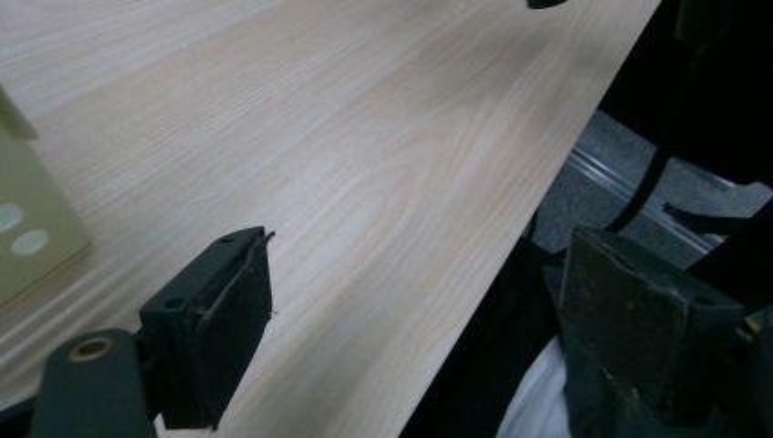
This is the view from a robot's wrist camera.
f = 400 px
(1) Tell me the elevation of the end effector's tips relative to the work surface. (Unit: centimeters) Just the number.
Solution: 5.3
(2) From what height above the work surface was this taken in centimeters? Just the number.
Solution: 14.9
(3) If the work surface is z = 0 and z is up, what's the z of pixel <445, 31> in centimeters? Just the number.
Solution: 0.0
